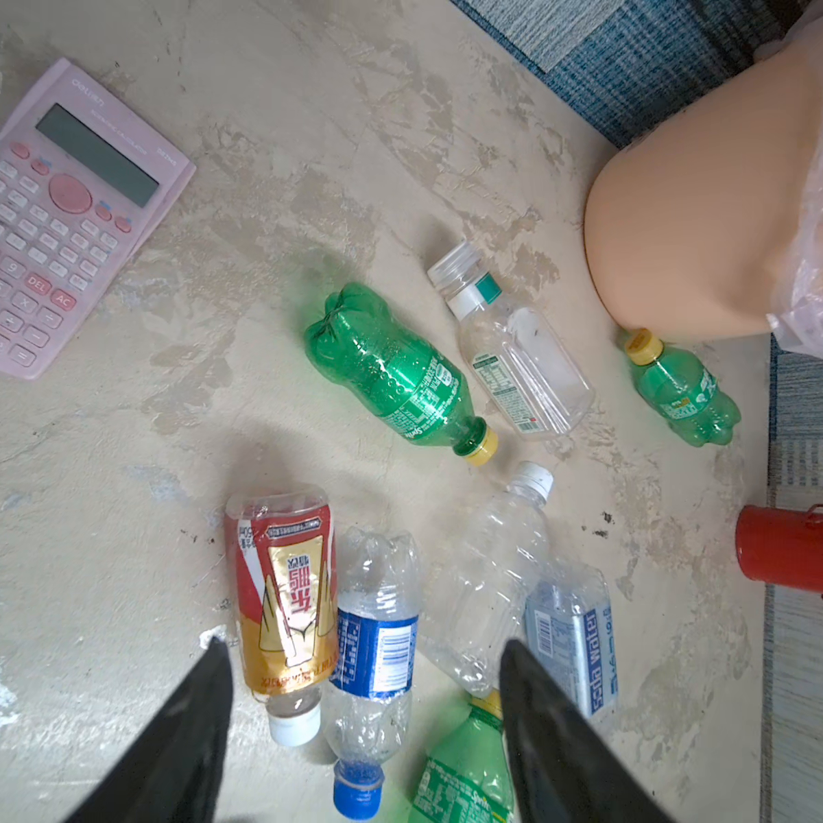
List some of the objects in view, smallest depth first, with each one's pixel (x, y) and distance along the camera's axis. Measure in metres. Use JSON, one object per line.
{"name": "plastic bottle with blue label", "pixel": [367, 699], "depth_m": 0.270}
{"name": "green plastic bottle", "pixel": [358, 345], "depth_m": 0.293}
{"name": "green plastic bottle", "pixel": [466, 778], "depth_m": 0.310}
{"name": "clear plastic bottle", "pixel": [475, 599], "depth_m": 0.328}
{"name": "clear plastic bottle", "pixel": [510, 347], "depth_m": 0.351}
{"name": "clear plastic bottle", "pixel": [569, 625], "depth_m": 0.361}
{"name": "green plastic bottle", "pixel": [674, 382], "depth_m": 0.472}

